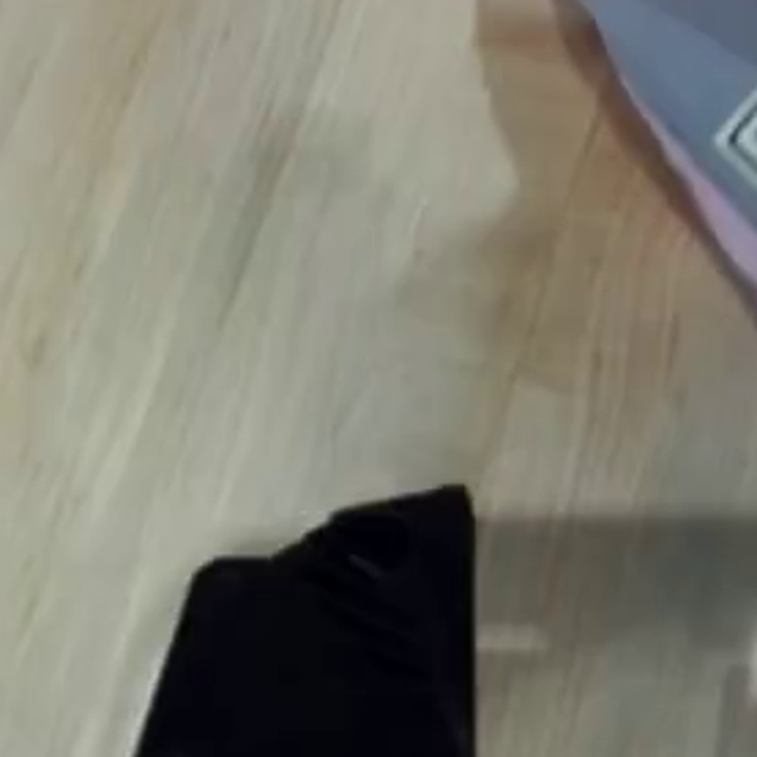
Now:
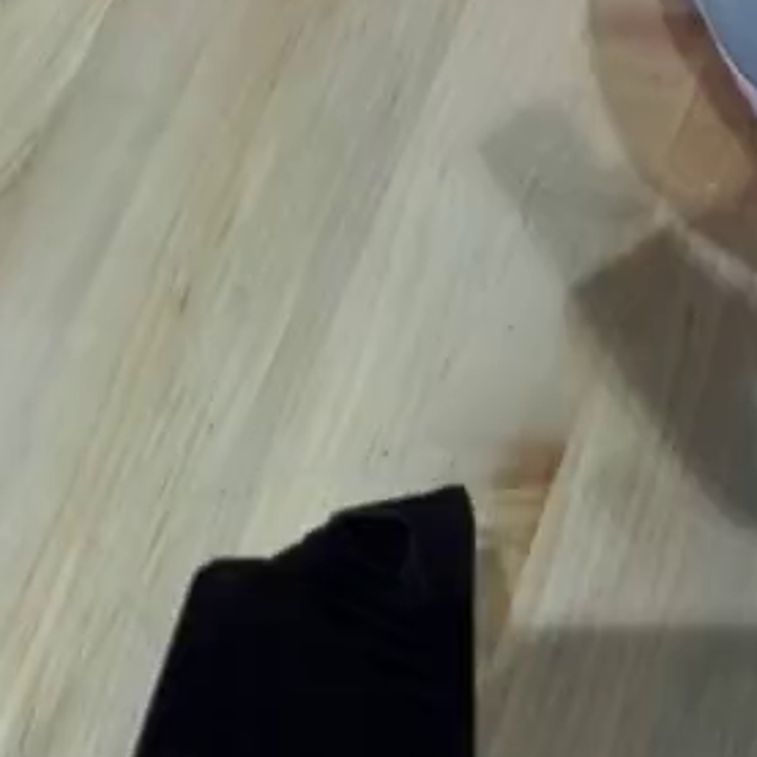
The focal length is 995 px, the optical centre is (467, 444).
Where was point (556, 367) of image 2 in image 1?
[456, 420]
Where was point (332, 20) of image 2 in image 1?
[190, 19]
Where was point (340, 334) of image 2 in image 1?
[218, 387]
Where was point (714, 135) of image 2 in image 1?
[617, 158]
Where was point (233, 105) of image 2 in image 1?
[82, 119]
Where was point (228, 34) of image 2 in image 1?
[70, 34]
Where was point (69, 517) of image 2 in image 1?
out of view
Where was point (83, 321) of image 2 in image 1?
out of view
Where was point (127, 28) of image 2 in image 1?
out of view
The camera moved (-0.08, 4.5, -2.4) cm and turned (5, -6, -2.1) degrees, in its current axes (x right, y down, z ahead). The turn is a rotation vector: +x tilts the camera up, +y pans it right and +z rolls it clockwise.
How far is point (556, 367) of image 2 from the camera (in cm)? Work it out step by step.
Same point in image 1: (456, 420)
Lens distortion: small
With the camera's turn undone = (456, 420) rotated by (-5, 6, 2.1) degrees = (560, 509)
Parallax in y = 509 - 367 = 142 px
Pixels from centre = 509 - 444 = 65 px
Depth = (focal length * move down - pixels from centre * move ahead) / parallax = (995 * 4.5 - 65 * (-2.4)) / 142 = (4477.5 - (-156)) / 142 = 4633.5 / 142 = 32.6 cm
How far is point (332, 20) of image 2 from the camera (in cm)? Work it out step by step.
Same point in image 1: (190, 19)
Lens distortion: small
With the camera's turn undone = (190, 19) rotated by (-5, 6, 2.1) degrees = (320, 119)
Parallax in y = 119 - 20 = 99 px
Pixels from centre = 119 - 444 = -325 px
Depth = (focal length * move down - pixels from centre * move ahead) / parallax = (995 * 4.5 - (-325) * (-2.4)) / 99 = (4477.5 - 780) / 99 = 3697.5 / 99 = 37.3 cm
